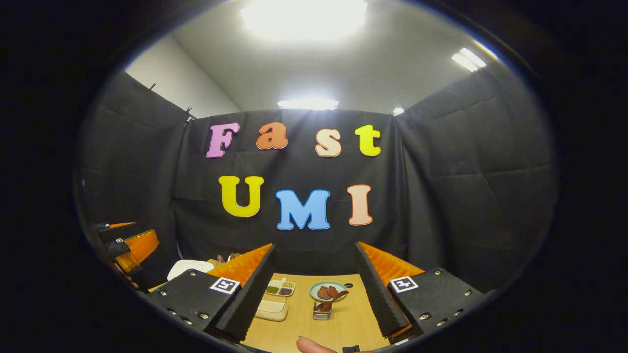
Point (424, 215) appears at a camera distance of 795 millimeters.
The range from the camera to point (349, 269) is 949 millimeters.
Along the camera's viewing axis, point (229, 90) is 2198 millimeters out.
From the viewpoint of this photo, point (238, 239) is 952 millimeters away.
